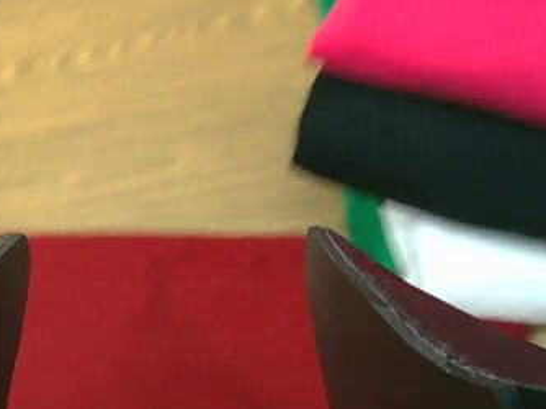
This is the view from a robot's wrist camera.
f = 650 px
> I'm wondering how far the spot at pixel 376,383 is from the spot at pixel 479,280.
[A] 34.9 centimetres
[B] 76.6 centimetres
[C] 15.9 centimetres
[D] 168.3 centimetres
[C]
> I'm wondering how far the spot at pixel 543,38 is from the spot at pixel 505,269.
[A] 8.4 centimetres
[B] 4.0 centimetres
[A]
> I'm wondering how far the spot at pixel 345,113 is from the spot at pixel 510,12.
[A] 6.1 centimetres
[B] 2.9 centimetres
[A]
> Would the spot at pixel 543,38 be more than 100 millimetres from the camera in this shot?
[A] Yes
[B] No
[A]
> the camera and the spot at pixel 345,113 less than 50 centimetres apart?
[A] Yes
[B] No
[A]
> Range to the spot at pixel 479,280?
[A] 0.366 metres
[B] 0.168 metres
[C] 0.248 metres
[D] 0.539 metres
[C]
